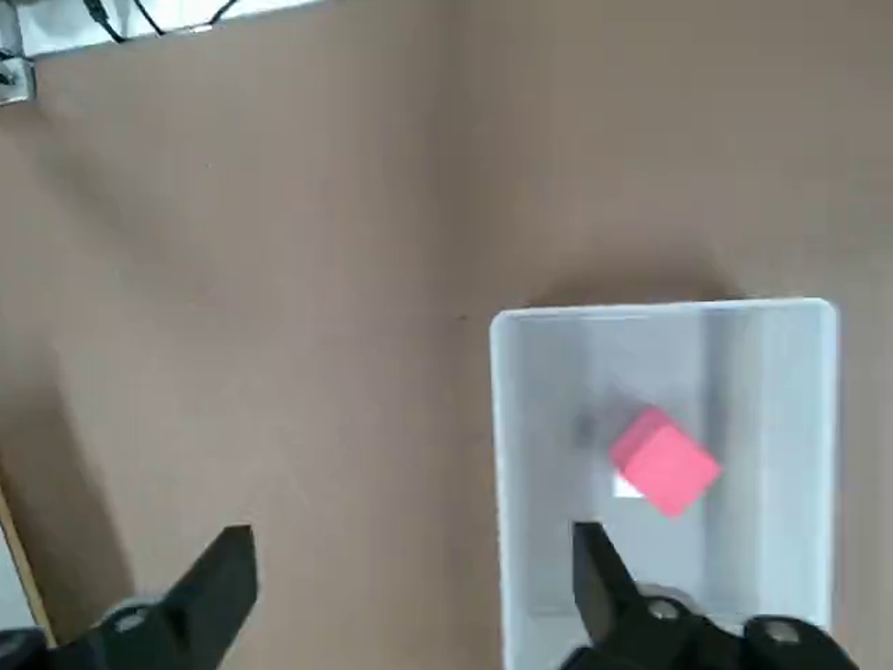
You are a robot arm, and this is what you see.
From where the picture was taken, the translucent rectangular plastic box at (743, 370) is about 473mm away.
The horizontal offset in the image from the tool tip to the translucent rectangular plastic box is 267mm to the right.
